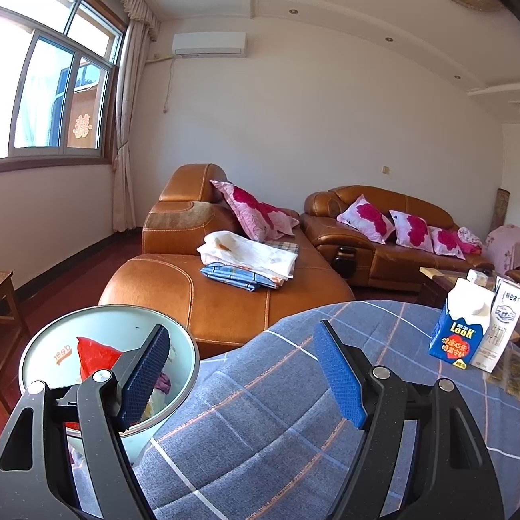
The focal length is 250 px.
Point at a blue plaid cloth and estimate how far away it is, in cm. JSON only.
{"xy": [236, 277], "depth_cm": 90.2}
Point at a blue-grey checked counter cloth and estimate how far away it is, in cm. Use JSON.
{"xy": [261, 441], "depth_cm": 15.1}
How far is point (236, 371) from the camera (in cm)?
22.5
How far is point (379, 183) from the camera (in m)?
2.42
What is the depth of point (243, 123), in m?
2.30
